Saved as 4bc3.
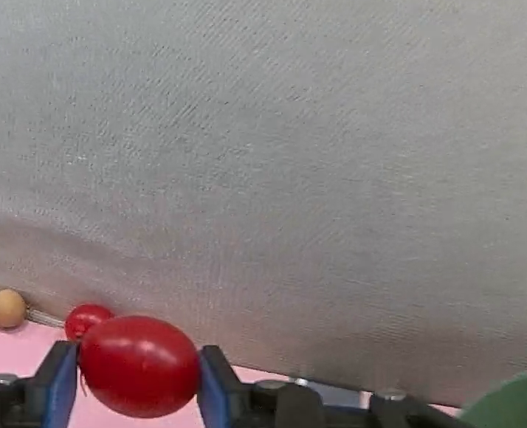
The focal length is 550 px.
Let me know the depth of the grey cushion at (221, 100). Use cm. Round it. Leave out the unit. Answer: 26
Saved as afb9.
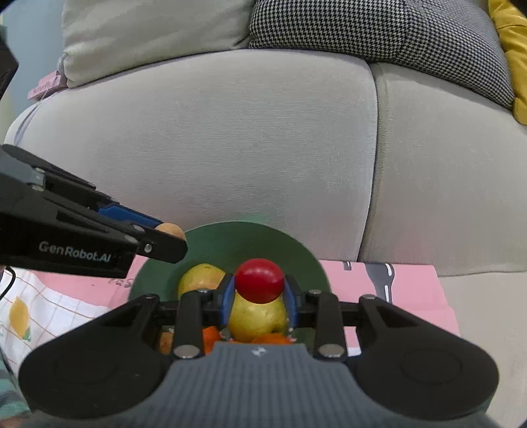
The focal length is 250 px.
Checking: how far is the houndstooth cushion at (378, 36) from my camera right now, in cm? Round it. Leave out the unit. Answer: 23
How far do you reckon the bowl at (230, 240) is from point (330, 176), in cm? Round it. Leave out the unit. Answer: 15
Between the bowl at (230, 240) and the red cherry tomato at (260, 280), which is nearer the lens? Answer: red cherry tomato
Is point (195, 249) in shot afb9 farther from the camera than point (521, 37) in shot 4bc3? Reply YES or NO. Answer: YES
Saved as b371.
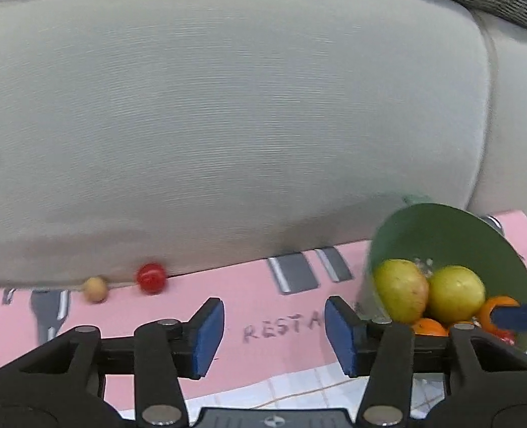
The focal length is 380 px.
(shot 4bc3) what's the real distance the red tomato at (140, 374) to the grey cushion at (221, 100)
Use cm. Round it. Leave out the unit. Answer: 17
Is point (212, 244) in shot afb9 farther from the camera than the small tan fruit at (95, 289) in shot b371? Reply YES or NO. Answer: NO
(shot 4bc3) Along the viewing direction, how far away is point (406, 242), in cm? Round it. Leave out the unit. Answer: 27
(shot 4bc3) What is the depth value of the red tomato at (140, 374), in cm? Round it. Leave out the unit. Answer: 13
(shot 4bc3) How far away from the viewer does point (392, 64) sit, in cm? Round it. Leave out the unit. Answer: 25
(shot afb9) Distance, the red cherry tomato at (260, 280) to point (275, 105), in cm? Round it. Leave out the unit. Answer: 23
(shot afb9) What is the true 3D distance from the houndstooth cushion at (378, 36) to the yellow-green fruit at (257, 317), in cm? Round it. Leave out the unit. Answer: 38
